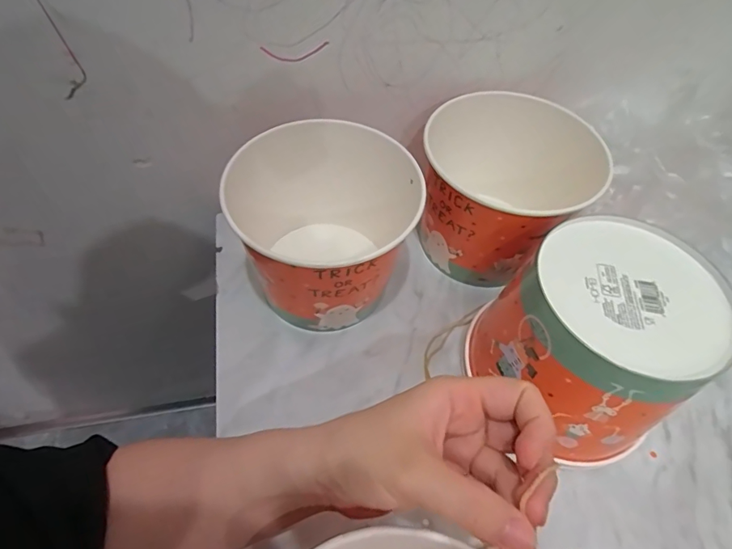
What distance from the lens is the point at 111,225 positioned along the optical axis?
51.8 cm

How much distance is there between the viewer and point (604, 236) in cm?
34.5

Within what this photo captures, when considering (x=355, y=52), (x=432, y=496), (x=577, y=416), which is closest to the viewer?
(x=432, y=496)

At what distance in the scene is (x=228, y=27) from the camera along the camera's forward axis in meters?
0.36

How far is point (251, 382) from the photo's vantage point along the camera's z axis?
1.338ft

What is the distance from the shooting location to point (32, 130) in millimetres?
408

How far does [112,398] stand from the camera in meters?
0.85

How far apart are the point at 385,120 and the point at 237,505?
14.60 inches

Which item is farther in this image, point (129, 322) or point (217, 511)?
point (129, 322)

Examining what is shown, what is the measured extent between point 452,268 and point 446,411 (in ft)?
0.78

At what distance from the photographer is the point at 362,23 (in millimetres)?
380

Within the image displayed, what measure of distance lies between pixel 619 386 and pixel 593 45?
33.3cm

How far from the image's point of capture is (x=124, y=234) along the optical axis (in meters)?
0.53

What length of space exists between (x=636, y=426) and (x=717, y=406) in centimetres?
16.4

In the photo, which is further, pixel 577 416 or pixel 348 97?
pixel 348 97

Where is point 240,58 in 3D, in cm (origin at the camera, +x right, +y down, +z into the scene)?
(-11.2, -19.3, 39.1)

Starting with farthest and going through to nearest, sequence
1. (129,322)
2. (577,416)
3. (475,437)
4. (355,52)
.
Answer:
1. (129,322)
2. (355,52)
3. (577,416)
4. (475,437)

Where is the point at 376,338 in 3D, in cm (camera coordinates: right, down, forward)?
(1.0, 6.1, 43.8)

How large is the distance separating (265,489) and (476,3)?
0.41m

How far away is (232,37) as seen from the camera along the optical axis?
14.50 inches

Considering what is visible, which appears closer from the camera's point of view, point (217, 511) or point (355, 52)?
point (217, 511)

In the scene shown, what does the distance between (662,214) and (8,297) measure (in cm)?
78.6

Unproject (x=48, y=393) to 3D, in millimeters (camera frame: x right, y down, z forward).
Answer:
(-569, 212, 798)
